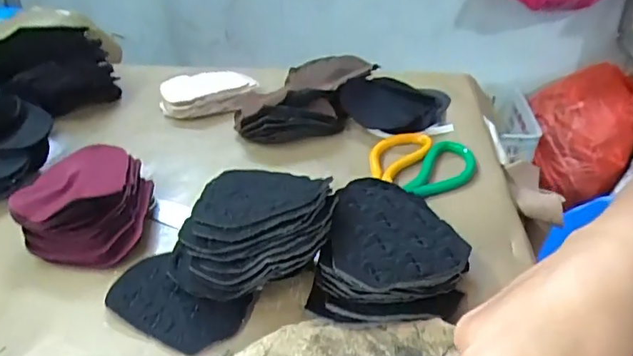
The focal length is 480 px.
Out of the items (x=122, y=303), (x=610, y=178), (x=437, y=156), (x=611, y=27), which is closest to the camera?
(x=122, y=303)

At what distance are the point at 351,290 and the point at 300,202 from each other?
0.222 ft

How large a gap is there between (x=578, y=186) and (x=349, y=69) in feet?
3.318

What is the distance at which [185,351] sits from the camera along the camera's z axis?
313 mm

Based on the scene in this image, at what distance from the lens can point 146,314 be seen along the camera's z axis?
0.330 meters

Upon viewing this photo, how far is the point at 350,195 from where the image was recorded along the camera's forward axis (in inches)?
14.90

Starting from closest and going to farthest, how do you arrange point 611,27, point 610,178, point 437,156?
point 437,156
point 610,178
point 611,27

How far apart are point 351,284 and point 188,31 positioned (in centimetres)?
118.0

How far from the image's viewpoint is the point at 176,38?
1.330 metres

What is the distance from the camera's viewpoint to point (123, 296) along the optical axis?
1.132ft

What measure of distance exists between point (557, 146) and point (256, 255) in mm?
1269

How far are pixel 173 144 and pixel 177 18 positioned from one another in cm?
86.7

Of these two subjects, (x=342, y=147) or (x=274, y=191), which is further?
(x=342, y=147)

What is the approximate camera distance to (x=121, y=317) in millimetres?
327

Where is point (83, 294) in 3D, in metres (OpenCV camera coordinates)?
(-0.166, 0.083, 0.344)

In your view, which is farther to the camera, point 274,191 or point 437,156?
point 437,156

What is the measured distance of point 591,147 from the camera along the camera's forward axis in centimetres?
133.5

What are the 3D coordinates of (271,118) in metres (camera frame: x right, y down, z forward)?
(-0.047, -0.061, 0.500)

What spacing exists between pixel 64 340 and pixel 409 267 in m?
0.231

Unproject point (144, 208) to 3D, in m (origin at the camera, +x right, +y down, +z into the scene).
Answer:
(-0.141, 0.025, 0.396)

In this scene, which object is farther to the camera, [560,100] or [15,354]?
[560,100]

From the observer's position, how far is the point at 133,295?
1.133ft

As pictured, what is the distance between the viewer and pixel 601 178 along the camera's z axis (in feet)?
4.412
